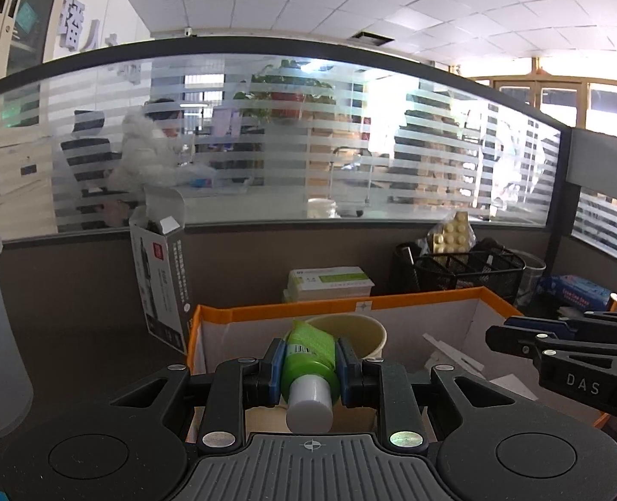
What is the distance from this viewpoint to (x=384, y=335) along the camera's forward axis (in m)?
0.221

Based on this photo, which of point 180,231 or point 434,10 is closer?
point 180,231

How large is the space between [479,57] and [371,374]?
546.5 cm

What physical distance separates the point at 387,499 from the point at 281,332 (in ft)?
0.723

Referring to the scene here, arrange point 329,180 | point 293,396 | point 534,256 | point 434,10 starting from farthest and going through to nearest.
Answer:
point 434,10
point 534,256
point 329,180
point 293,396

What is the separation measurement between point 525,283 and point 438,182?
23.2 cm

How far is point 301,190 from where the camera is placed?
14.65 inches

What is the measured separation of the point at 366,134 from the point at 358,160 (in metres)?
0.035

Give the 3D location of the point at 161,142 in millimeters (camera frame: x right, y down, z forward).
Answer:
(-161, -120, 311)

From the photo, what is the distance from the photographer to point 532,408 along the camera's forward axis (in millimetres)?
58

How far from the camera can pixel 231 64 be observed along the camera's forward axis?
0.979 feet

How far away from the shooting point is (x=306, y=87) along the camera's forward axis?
32.9 cm

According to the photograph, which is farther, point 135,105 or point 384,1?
point 384,1

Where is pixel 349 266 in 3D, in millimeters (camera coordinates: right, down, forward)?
(54, 20, 413)

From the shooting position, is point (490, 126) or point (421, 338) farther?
point (490, 126)

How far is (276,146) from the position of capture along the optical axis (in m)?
0.346

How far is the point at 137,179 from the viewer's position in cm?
31.7

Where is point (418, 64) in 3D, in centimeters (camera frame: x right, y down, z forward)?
(14.0, -24.3, 34.5)

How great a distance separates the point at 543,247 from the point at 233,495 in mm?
685

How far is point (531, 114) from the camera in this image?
1.357 feet

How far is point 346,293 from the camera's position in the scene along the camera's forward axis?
0.368 m

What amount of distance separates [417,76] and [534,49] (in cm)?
437.4

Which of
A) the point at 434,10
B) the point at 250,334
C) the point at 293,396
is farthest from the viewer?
the point at 434,10
